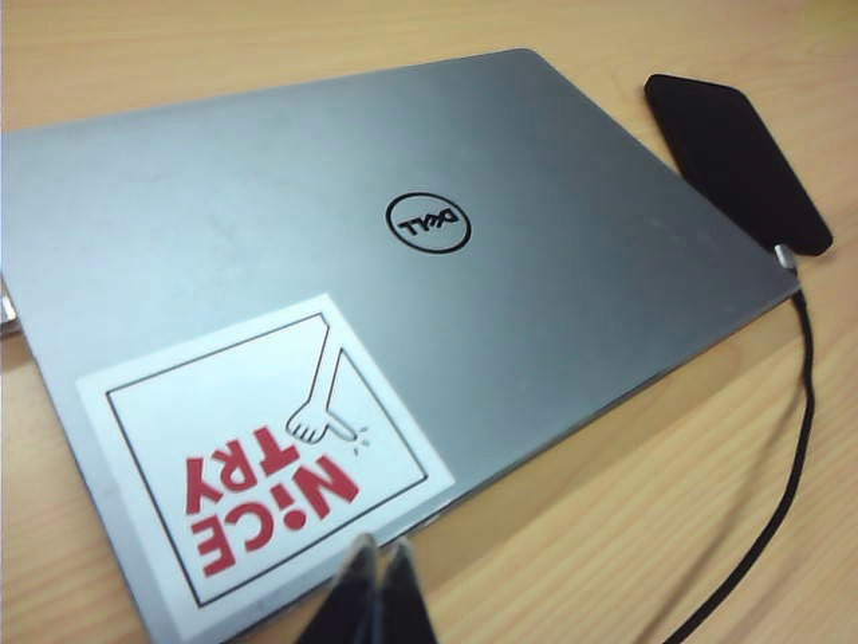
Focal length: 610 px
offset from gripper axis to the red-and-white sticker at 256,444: 5.1 cm to the left, 5.0 cm down.
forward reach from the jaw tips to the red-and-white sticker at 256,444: 8.8 cm.
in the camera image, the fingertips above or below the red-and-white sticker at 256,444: Below.
